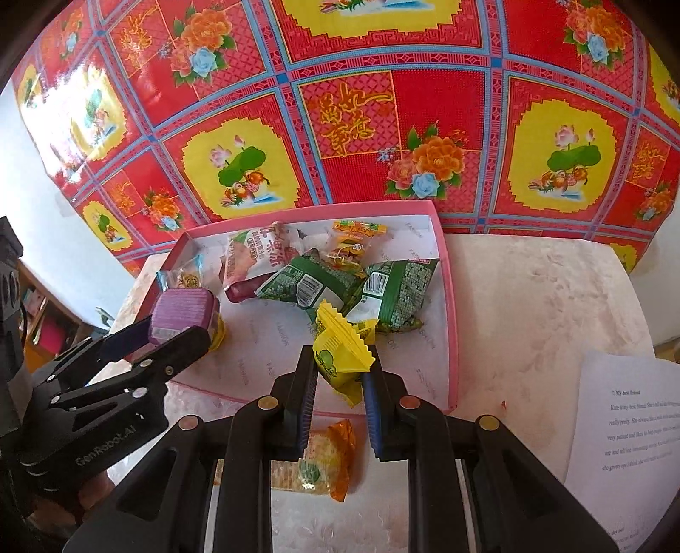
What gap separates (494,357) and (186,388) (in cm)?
24.1

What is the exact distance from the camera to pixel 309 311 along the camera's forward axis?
0.183 m

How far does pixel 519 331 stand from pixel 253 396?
199 mm

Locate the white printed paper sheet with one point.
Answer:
[628,430]

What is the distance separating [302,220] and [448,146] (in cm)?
14.8

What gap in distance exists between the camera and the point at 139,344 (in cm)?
14.9

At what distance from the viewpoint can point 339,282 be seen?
0.180 m

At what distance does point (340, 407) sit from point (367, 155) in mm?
183

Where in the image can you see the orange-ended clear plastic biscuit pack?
(316, 461)

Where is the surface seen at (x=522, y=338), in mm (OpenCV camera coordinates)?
(130, 38, 150)

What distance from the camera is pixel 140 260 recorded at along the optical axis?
1.143 ft

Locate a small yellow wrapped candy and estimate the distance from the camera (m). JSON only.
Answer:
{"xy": [340, 353], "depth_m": 0.096}

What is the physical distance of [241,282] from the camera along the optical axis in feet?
0.653

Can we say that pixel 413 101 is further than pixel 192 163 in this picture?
No

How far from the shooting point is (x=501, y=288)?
17.9 centimetres

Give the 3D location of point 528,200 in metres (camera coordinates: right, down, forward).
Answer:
(0.167, -0.076, 0.180)

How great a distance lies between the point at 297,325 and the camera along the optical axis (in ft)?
0.649

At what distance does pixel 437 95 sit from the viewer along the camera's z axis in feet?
0.439

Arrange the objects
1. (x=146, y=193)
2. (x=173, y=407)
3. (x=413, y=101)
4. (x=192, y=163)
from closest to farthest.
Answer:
(x=413, y=101) < (x=173, y=407) < (x=192, y=163) < (x=146, y=193)

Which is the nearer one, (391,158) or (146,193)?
(391,158)
